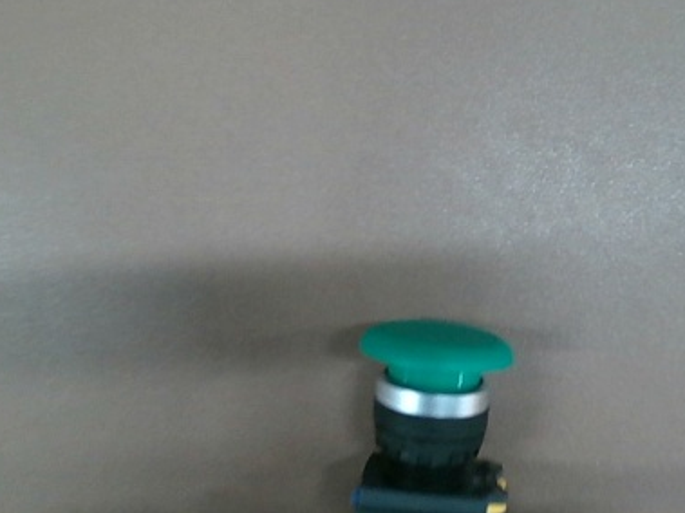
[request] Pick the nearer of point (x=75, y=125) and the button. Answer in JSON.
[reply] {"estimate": "button"}
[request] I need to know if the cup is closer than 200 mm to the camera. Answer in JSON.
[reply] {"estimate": null}
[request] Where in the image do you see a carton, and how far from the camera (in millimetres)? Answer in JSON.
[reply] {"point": null, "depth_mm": null}
